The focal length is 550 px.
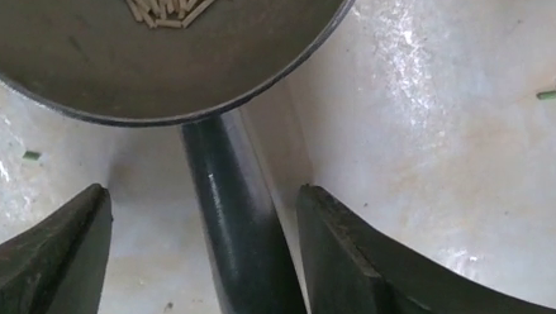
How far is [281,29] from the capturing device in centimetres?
10.4

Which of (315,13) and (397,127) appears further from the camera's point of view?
(397,127)

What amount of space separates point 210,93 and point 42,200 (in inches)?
3.07

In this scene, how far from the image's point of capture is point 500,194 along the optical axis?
0.514 ft

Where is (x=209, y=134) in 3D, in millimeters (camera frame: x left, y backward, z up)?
(15, -121, 5)

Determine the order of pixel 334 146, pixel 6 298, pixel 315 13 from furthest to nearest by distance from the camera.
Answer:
1. pixel 334 146
2. pixel 315 13
3. pixel 6 298

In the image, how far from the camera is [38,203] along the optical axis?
5.93 inches

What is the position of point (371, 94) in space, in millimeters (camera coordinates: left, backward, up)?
(-23, -142, 16)

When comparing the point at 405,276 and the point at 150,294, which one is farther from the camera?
the point at 150,294

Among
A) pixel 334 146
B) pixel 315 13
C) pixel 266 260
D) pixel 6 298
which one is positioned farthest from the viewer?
pixel 334 146

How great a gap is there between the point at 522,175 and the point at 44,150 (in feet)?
0.424

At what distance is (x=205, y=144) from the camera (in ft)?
0.399

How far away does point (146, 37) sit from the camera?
118 mm

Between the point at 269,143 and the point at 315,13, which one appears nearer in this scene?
the point at 315,13

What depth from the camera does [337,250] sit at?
0.104 meters

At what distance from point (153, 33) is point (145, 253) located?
7.0 cm

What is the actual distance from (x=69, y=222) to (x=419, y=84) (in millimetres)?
90

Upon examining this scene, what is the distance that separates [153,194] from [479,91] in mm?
90

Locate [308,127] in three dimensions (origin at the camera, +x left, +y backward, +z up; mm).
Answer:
(-8, -145, 8)

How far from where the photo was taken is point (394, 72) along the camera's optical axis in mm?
140

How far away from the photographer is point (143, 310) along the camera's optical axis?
0.554 feet

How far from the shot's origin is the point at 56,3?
109mm

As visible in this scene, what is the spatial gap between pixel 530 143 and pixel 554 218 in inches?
0.99
